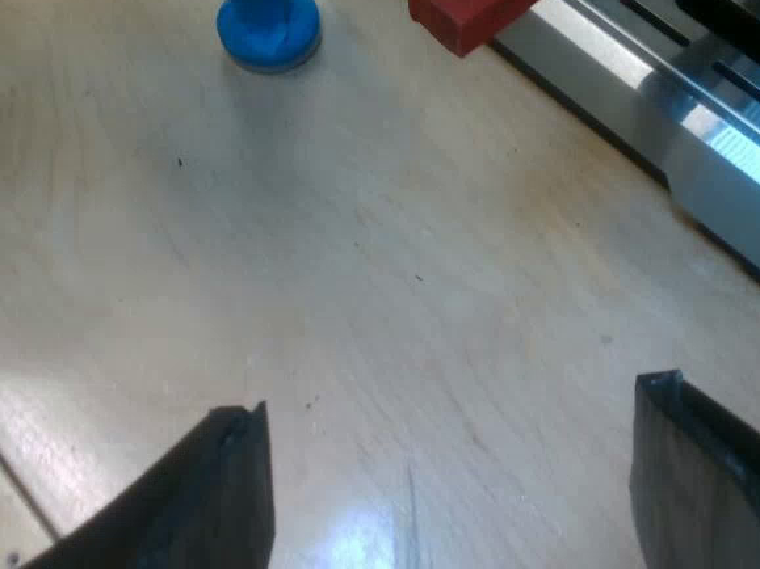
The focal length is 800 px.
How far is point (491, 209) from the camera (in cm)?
37.1
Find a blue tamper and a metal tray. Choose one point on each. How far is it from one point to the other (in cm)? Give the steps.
Blue tamper: at (267, 12), depth ≈ 38.6 cm
Metal tray: at (716, 137), depth ≈ 31.8 cm
Difference in the image plane ≈ 20.4 cm
Depth difference = 38.6 − 31.8 = 6.8 cm
Total distance = √(difference in the image plane² + depth difference²) = √(20.4² + 6.8²) = 21.5 cm
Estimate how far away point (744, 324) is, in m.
0.344
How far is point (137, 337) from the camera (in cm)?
35.4
